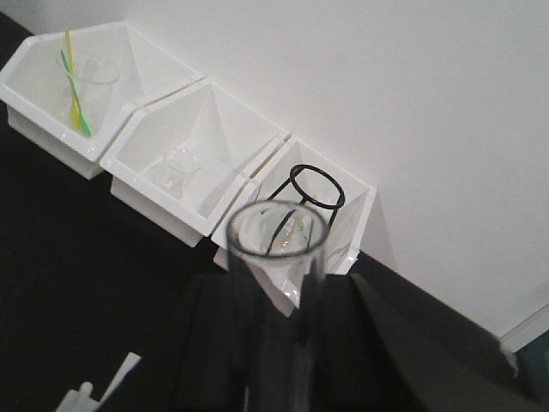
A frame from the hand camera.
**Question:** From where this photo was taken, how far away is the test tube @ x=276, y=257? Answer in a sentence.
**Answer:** The test tube @ x=276, y=257 is at a depth of 0.098 meters.

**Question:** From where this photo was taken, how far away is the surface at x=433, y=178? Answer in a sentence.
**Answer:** The surface at x=433, y=178 is at a depth of 0.629 meters.

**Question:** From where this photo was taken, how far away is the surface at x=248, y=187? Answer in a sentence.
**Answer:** The surface at x=248, y=187 is at a depth of 0.512 meters.

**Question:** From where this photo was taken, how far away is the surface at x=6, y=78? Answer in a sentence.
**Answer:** The surface at x=6, y=78 is at a depth of 0.508 meters.

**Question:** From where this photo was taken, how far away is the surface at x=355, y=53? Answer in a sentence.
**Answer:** The surface at x=355, y=53 is at a depth of 0.583 meters.

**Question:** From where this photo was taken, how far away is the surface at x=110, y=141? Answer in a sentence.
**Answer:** The surface at x=110, y=141 is at a depth of 0.505 meters.

